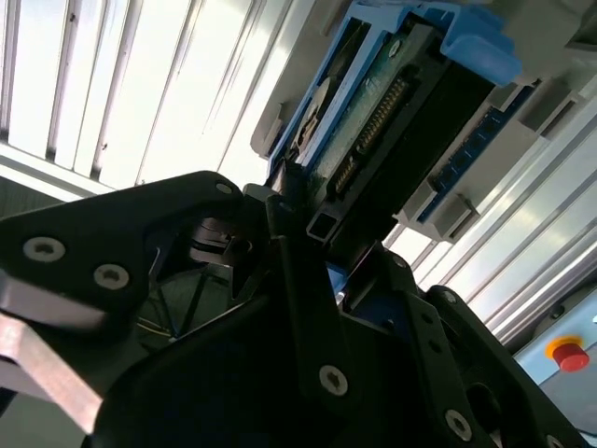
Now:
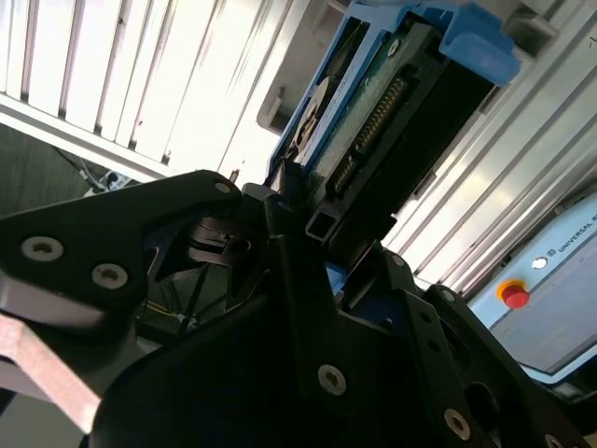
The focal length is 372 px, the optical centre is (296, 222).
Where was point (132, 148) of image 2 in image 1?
[96, 178]
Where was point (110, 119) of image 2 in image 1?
[65, 142]
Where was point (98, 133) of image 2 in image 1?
[51, 160]
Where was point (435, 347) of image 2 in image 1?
on the gripper
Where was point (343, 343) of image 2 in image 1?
on the gripper
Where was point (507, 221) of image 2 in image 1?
[560, 264]
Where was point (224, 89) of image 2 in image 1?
[208, 104]
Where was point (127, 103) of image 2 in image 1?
[86, 122]
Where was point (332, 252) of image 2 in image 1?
moved
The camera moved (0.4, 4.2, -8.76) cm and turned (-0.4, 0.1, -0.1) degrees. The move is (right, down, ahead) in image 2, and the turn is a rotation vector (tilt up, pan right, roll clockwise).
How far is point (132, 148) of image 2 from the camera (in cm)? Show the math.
Same point in image 1: (96, 178)
Lens distortion: small
Corrected for the turn = (96, 178) rotated by (0.4, -0.1, 0.1) degrees = (95, 175)
Shift in x = 95 - 132 = -37 px
Pixels from centre = 95 - 296 = -201 px
Depth = (focal length * move right - pixels from centre * move ahead) / shift = (372 * 0.4 - (-201) * (-8.76)) / (-37) = (148.8 - 1760.76) / (-37) = -1611.96 / (-37) = 43.6 cm
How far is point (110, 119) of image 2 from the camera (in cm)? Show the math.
Same point in image 1: (65, 142)
Lens distortion: small
Corrected for the turn = (65, 142) rotated by (0.4, -0.1, 0.1) degrees = (64, 139)
Shift in x = 64 - 110 = -46 px
Pixels from centre = 64 - 296 = -232 px
Depth = (focal length * move right - pixels from centre * move ahead) / shift = (372 * 0.4 - (-232) * (-8.76)) / (-46) = (148.8 - 2032.32) / (-46) = -1883.52 / (-46) = 40.9 cm
